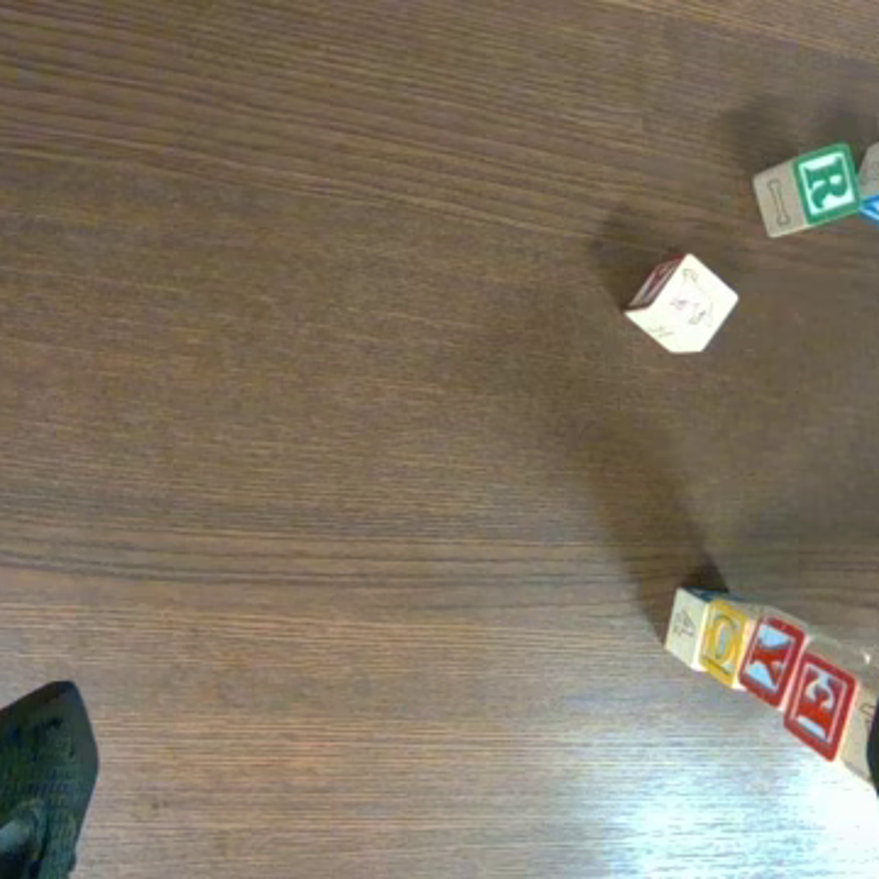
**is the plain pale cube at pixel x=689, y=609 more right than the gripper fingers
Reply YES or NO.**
YES

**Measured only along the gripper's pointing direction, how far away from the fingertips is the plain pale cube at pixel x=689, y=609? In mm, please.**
219

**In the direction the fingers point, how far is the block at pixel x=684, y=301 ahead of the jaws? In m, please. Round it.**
0.25

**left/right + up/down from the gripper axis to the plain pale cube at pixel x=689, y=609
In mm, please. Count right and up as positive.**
(92, -154)

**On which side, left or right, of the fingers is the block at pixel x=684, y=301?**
right

